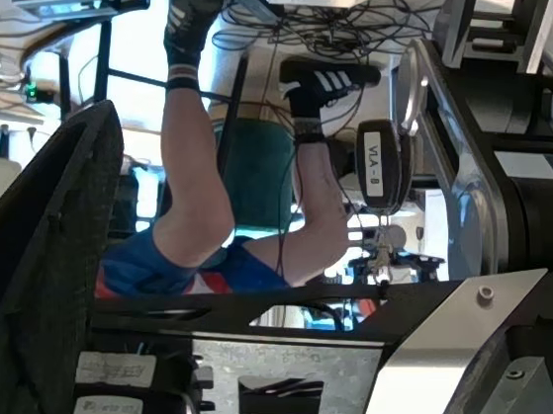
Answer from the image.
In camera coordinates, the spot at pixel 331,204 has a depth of 1.603 m.
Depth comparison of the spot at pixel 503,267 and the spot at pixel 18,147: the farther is the spot at pixel 18,147.
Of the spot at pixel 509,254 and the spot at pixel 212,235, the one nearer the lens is the spot at pixel 509,254.
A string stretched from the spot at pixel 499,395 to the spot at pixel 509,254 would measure 0.093 m.
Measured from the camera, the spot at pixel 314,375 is 0.394 m away.
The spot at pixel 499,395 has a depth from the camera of 0.405 m.
